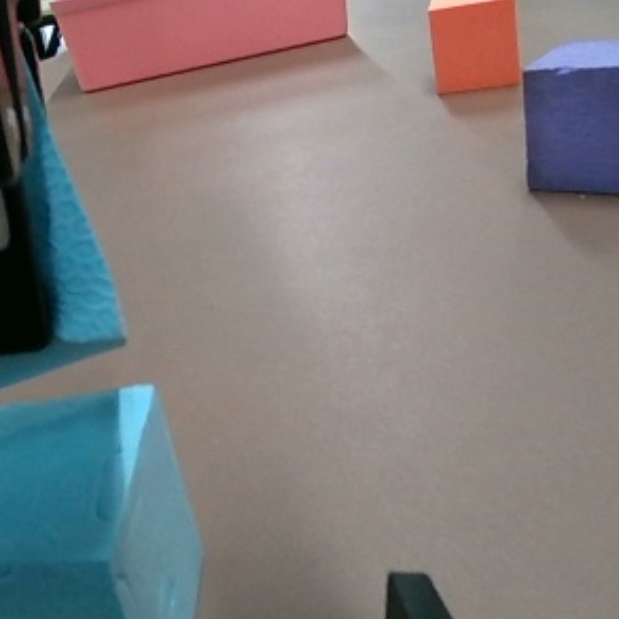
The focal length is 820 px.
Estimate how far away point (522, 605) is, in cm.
19.6
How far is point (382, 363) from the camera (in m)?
0.303
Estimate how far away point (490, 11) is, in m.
0.583
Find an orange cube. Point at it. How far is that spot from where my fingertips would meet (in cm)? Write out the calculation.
Where the fingertips would meet: at (152, 588), depth ≈ 16.4 cm
Orange cube: at (471, 22), depth ≈ 58.9 cm
Forward = object depth - fingertip depth = 58.9 - 16.4 = 42.5 cm
Right of the fingertips ≈ 20.2 cm
Down from the fingertips ≈ -25.2 cm
Straight-line distance = √(forward² + right² + down²) = √(42.5² + 20.2² + (-25.2)²) = 53.4 cm
